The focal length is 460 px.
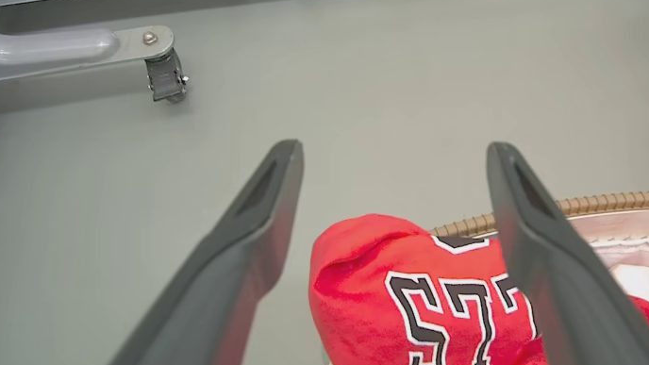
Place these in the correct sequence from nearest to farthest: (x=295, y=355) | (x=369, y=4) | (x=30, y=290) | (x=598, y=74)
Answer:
(x=295, y=355) < (x=30, y=290) < (x=598, y=74) < (x=369, y=4)

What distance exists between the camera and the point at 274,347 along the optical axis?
413 mm

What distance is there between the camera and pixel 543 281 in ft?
0.24

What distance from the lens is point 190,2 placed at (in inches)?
25.08

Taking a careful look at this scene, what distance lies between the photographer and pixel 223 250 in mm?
80

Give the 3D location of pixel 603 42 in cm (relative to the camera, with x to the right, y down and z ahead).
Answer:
(36.3, -18.0, 54.4)

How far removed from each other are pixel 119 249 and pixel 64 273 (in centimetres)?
5.1

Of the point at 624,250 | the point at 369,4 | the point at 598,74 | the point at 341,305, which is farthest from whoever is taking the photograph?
the point at 369,4

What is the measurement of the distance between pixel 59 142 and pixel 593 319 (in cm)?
58.1

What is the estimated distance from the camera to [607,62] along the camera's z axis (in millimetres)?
529

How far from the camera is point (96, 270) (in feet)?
1.52

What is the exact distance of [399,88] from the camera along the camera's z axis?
0.53 m

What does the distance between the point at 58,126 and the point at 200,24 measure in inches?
8.21

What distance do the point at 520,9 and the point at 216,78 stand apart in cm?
41.2

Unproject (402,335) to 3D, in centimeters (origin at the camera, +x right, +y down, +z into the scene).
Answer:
(3.9, 7.5, 23.3)

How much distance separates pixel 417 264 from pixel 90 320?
0.33 m

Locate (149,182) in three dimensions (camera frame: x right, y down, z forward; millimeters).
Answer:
(-179, -1, 503)

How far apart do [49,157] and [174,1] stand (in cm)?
26.4

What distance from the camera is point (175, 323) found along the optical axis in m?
0.07

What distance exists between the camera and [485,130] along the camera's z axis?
0.49 meters

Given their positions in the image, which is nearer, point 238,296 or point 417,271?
point 238,296

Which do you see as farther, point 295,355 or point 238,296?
point 295,355

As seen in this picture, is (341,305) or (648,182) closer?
(341,305)
